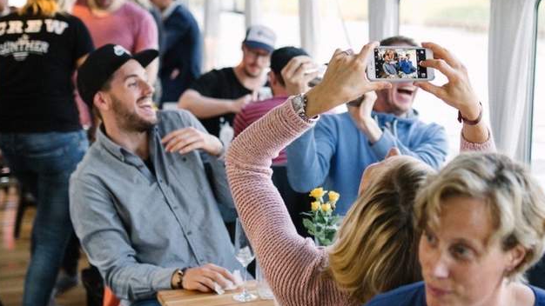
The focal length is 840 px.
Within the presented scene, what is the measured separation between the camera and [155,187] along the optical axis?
303 cm

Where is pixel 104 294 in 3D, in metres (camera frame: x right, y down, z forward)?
(-0.67, 0.56, 3.37)

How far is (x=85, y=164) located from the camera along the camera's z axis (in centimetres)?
297

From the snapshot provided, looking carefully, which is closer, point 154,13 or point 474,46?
point 474,46

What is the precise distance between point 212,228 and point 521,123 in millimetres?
1681

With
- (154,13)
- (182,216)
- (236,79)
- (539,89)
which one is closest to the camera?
(182,216)

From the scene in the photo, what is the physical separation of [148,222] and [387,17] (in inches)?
96.6

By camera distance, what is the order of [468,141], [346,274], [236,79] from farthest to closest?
[236,79] → [468,141] → [346,274]

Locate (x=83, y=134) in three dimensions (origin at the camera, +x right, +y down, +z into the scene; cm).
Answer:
(-97, -10, 434)

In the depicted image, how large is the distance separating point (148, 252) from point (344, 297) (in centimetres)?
130

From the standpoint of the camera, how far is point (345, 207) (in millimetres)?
3559

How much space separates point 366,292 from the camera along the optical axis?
1.69 meters

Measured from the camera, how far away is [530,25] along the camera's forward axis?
3.77 meters

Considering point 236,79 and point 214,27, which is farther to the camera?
point 214,27

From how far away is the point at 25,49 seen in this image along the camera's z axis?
4137mm

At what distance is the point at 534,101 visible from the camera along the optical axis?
156 inches

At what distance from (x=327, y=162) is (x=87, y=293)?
1172 mm

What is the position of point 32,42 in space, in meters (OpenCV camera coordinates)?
(-1.17, -0.54, 4.13)

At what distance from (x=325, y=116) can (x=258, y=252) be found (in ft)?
6.12

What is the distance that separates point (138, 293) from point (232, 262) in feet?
1.51

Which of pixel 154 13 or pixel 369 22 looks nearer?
pixel 369 22

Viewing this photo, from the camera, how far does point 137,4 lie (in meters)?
5.71

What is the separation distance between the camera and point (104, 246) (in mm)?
2846
